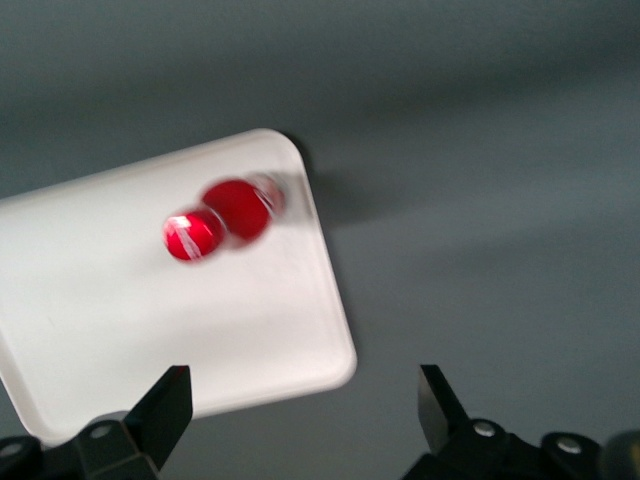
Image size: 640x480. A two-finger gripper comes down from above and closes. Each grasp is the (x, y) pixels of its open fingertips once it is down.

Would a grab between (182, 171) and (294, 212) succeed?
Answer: No

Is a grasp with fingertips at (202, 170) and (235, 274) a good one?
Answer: Yes

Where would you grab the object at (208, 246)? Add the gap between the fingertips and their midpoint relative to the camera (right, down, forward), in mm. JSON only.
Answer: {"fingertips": [[195, 182], [242, 256]], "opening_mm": 51, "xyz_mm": [-62, -12, 227]}

